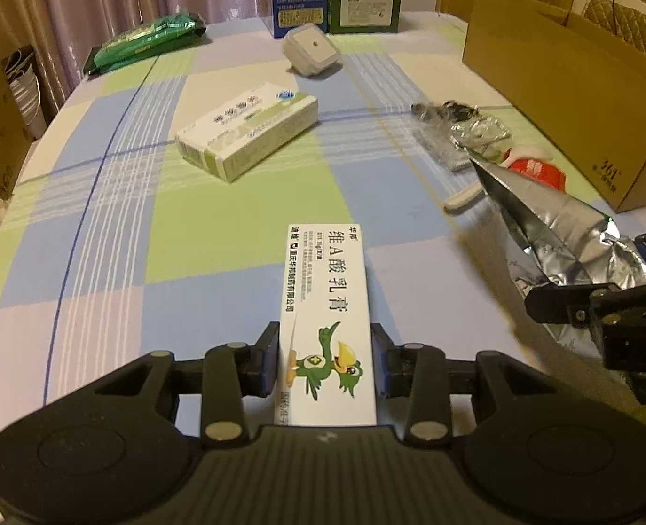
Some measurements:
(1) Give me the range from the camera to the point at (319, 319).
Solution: 0.147 m from the camera.
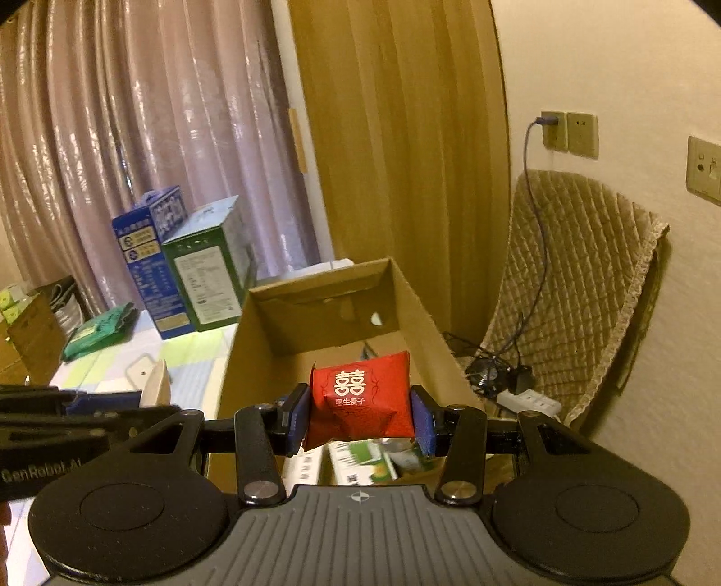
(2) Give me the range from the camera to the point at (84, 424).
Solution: 0.083 m from the camera.
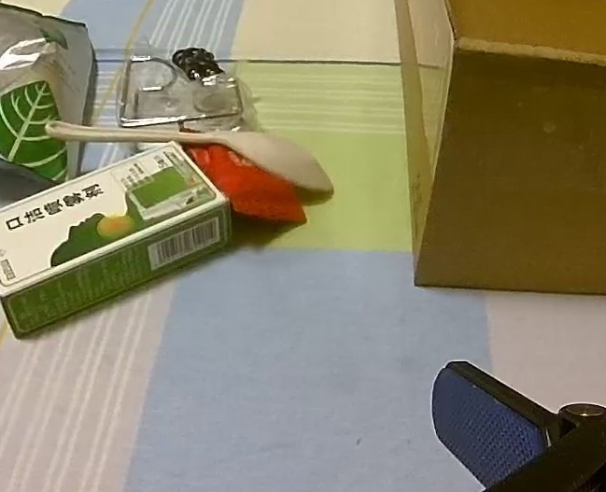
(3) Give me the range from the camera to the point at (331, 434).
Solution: 0.278 m from the camera.
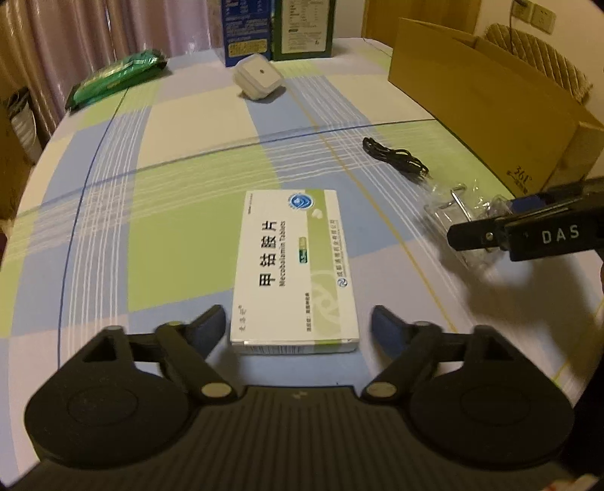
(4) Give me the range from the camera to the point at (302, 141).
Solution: 0.303 m from the camera.
